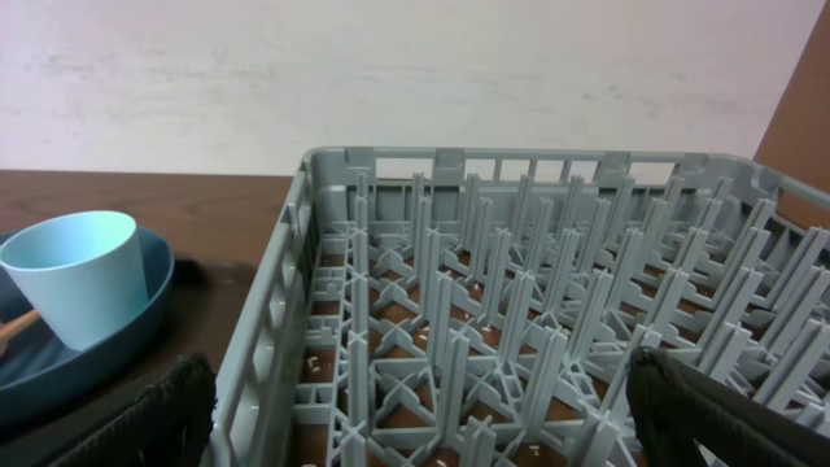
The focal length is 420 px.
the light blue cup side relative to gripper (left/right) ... Left.
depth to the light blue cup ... 10.1 inches.
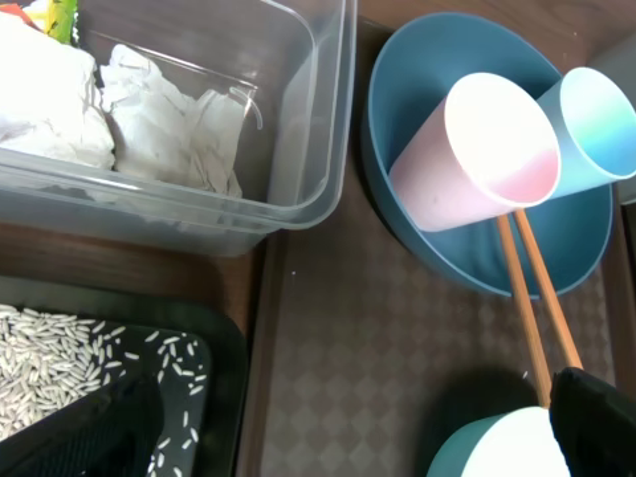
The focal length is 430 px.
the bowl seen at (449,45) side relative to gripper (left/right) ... Right.
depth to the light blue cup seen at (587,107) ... 11.5 inches.
